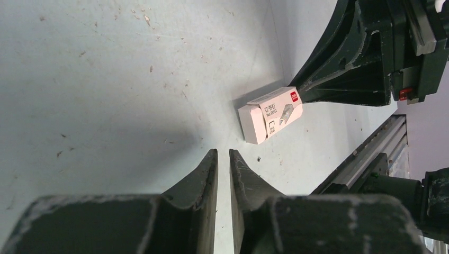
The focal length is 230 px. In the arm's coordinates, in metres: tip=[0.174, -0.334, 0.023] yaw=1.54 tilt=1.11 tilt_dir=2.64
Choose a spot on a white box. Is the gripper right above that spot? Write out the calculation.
White box: at (268, 113)
Spot straight below the gripper: (207, 153)
Gap right in the picture ≈ 0.046 m
Gap up in the picture ≈ 0.029 m
Picture right, in the arm's axes = (cos(yaw), sin(yaw)) = (cos(1.54), sin(1.54)) = (0.031, 1.000)
Picture up, in the arm's axes = (-sin(yaw), cos(yaw)) = (-1.000, 0.031)
Move = gap right * picture right + gap up * picture up = 0.046 * (0.031, 1.000) + 0.029 * (-1.000, 0.031) = (-0.028, 0.047) m
Goal = tip + move = (0.174, -0.334) + (-0.028, 0.047) = (0.146, -0.287) m
Distance to move = sqrt((-0.028)^2 + 0.047^2) = 0.055 m
Lined up (within 0.02 m)? 0.055 >= 0.02, so no
